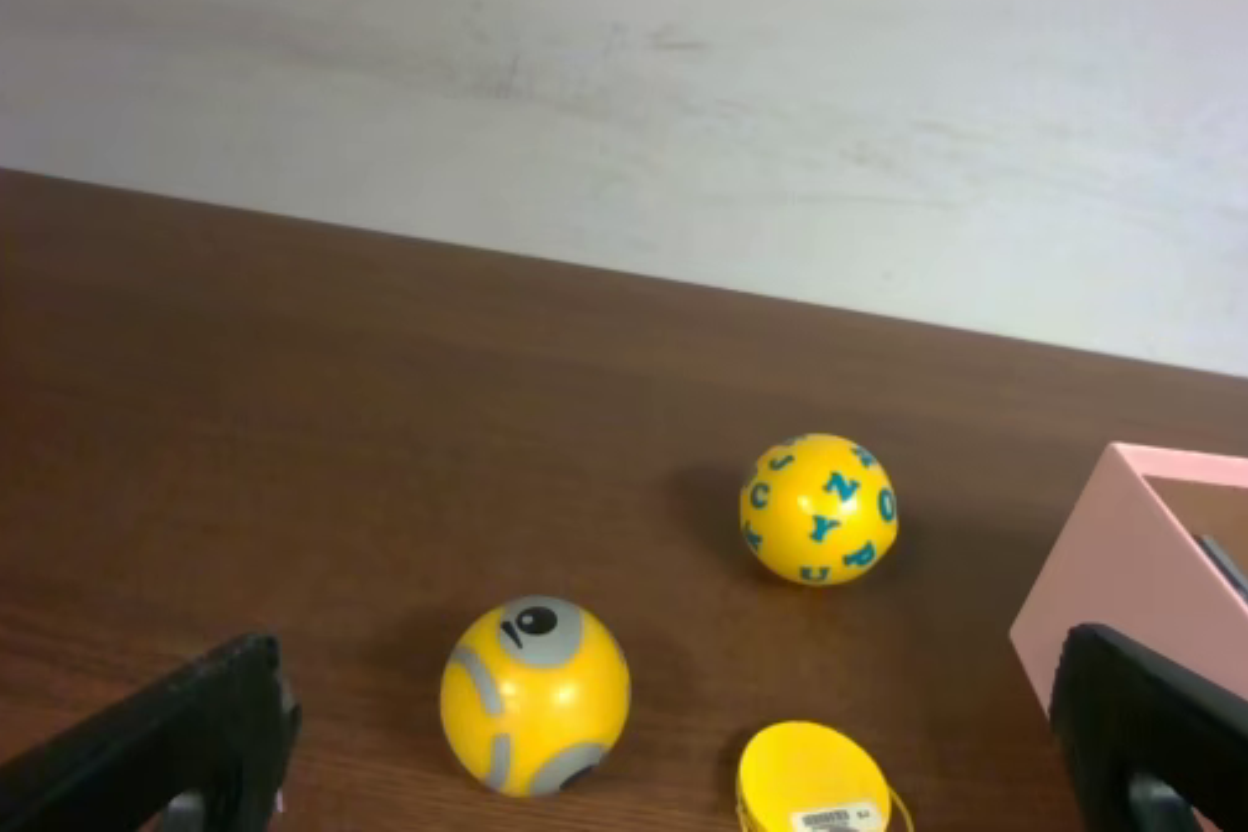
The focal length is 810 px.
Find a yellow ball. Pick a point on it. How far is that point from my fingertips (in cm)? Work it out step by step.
Where the fingertips would meet: pixel (673, 672), depth ≈ 9.5 cm
Yellow ball: pixel (538, 669), depth ≈ 22.7 cm
Ahead = object depth - fingertip depth = 22.7 - 9.5 = 13.2 cm
Right of the fingertips ≈ -4.0 cm
Down from the fingertips ≈ 4.6 cm
Distance = sqrt(ahead^2 + right^2 + down^2) = sqrt(13.2^2 + (-4.0)^2 + 4.6^2) = 14.5 cm
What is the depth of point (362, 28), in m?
0.55
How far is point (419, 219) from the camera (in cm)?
60.9
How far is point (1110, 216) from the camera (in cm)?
58.0
